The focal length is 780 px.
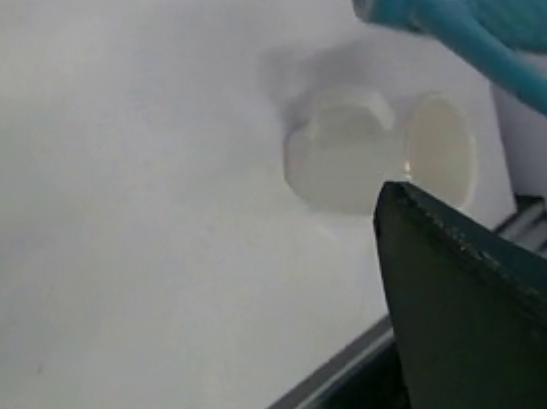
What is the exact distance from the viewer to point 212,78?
0.521 meters

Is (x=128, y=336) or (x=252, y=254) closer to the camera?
(x=128, y=336)

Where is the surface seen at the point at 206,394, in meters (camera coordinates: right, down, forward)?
(-0.044, 0.122, 0.524)

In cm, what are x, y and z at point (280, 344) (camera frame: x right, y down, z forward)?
(0.4, 9.7, 57.5)

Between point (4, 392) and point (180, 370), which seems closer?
point (4, 392)

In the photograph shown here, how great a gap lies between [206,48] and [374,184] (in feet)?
0.464

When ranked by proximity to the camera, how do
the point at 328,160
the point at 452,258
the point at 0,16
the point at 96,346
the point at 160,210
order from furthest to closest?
the point at 328,160 → the point at 160,210 → the point at 96,346 → the point at 0,16 → the point at 452,258

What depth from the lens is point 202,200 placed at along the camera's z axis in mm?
517

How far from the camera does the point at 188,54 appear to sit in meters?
0.505

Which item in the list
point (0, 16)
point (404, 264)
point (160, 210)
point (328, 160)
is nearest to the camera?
point (404, 264)

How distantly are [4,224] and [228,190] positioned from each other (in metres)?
0.167

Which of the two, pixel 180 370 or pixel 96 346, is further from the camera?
pixel 180 370

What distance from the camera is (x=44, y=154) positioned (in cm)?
43.0

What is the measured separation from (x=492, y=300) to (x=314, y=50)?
1.690 feet

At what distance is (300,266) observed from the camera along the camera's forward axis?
1.931 feet

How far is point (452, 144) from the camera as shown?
1.802 ft

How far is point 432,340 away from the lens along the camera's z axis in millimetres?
122

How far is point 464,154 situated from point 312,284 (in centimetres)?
14.7

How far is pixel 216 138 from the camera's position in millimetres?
525

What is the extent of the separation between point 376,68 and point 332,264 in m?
0.168

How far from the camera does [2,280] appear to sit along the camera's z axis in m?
0.414

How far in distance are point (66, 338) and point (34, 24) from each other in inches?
7.02

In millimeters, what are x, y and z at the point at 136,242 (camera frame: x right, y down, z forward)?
(-84, 23, 479)
